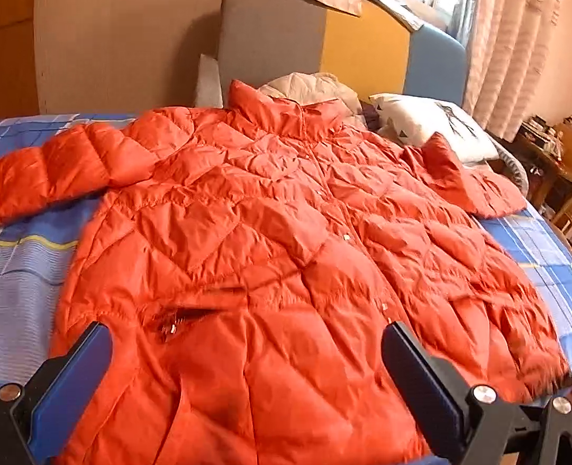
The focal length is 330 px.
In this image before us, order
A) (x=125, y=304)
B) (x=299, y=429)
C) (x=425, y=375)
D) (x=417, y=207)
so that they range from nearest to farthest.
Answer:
(x=425, y=375), (x=299, y=429), (x=125, y=304), (x=417, y=207)

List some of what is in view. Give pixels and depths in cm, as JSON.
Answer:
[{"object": "beige garment", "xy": [309, 87], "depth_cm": 96.3}, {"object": "headboard", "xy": [272, 28], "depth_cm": 99.4}, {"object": "orange quilted puffer jacket", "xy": [272, 262], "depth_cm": 27.6}]

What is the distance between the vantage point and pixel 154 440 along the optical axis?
13.9cm

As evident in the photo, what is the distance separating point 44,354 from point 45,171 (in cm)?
22.7

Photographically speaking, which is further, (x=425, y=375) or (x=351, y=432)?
(x=351, y=432)

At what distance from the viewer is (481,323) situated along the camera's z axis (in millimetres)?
262

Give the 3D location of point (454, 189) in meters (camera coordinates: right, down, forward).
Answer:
(0.273, -0.068, 0.476)

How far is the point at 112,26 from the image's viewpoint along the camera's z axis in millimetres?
1105

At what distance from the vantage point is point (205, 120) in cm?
47.9

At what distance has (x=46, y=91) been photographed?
3.977 ft

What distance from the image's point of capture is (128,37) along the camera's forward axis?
3.800ft

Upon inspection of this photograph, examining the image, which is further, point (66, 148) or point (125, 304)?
point (66, 148)

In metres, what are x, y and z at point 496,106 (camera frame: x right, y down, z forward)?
(1.189, -0.687, 1.447)

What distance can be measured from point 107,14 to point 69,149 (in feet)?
4.123

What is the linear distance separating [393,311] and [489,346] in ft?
0.356

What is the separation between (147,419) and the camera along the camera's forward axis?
14.7 centimetres

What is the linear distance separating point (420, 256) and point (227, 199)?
8.59 inches

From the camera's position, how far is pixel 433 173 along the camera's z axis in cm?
51.9
